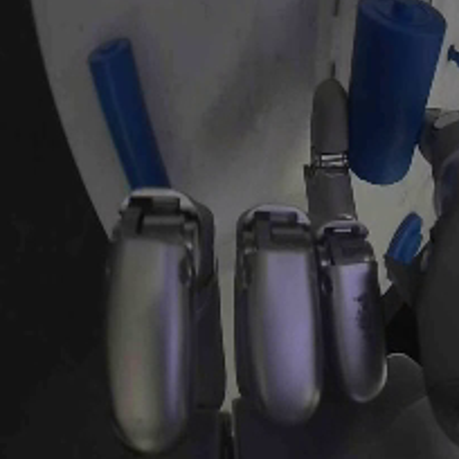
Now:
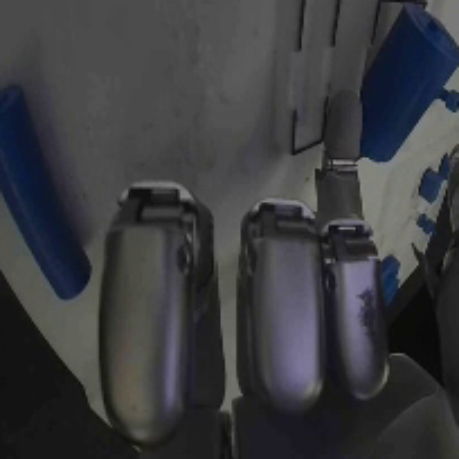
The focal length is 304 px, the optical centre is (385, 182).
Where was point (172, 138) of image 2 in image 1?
[238, 87]
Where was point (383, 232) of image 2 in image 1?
[406, 189]
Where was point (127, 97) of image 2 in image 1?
[205, 52]
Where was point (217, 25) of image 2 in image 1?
out of view
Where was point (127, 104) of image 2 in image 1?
[205, 58]
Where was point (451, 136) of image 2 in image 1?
out of view
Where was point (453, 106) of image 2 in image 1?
out of view
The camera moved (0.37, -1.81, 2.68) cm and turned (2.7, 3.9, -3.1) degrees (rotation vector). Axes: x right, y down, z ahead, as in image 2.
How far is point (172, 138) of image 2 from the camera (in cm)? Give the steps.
Same point in image 1: (238, 87)
Lens distortion: too large to triangulate
Depth by eye ≈ 8.6 cm
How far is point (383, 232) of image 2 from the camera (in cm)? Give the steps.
Same point in image 1: (406, 189)
Lens distortion: too large to triangulate
Depth by eye ≈ 27.5 cm
